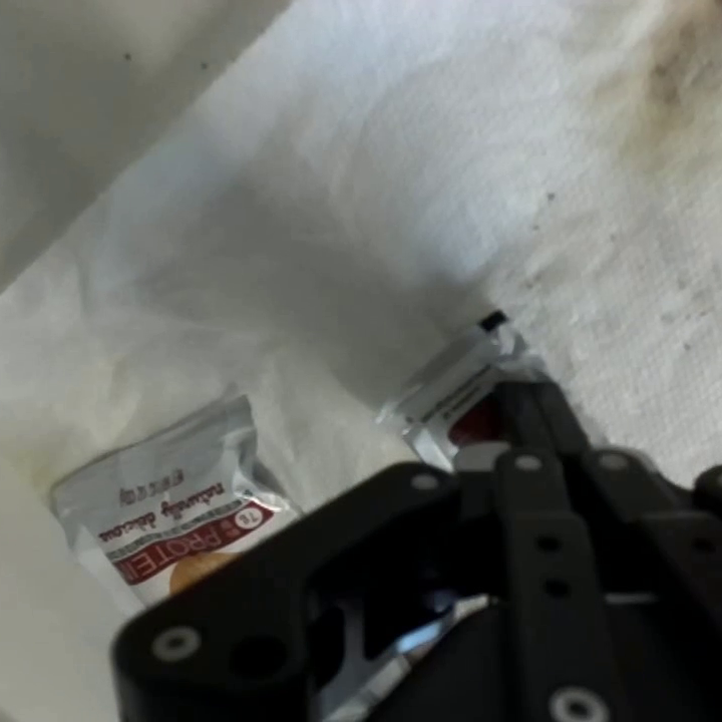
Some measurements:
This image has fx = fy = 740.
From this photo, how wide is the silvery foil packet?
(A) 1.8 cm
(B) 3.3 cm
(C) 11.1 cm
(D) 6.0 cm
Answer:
B
